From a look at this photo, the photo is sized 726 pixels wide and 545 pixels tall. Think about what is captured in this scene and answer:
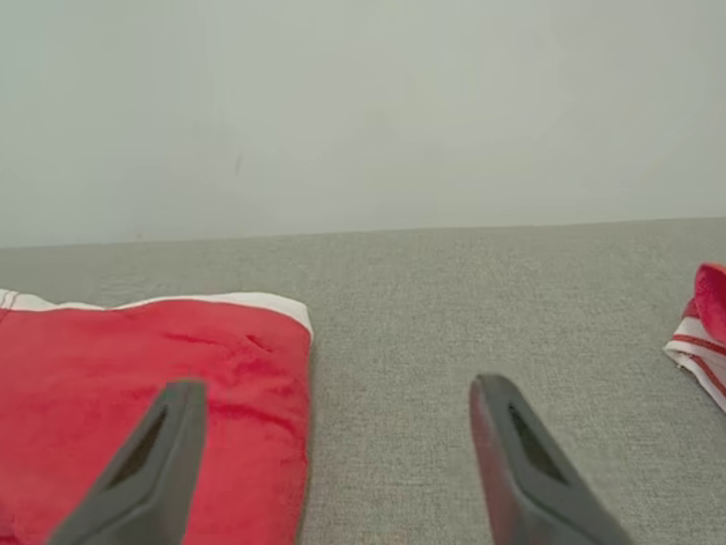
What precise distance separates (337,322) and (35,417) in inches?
6.22

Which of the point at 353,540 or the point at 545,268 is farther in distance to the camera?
the point at 545,268

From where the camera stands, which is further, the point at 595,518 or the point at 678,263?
the point at 678,263

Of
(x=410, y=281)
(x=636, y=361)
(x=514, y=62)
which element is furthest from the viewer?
(x=514, y=62)

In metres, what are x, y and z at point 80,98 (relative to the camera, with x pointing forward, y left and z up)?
(0.626, 0.257, 0.157)

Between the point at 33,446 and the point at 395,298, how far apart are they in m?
0.206

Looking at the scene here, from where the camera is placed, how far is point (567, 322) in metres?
0.340

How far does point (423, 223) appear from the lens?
65.5cm

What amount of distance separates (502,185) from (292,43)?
0.224 meters

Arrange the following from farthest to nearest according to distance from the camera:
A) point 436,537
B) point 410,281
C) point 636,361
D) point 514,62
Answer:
1. point 514,62
2. point 410,281
3. point 636,361
4. point 436,537

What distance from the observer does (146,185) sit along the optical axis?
0.660 metres

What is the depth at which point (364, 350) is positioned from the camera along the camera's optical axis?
1.066 feet

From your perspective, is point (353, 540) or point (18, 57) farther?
point (18, 57)

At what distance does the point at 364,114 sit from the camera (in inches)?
24.29

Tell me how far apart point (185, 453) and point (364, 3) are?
54.4 centimetres

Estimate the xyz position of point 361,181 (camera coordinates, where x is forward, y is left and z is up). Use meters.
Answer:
(0.644, 0.002, 0.084)

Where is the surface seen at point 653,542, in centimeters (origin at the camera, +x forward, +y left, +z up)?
(22.0, -10.3, -9.4)

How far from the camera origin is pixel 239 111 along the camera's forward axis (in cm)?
62.3

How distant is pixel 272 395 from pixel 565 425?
12.4cm

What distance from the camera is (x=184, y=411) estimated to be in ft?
0.321

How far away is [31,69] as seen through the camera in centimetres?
61.7

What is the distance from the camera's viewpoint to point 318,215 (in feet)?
2.170

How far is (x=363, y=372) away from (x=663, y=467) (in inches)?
5.35
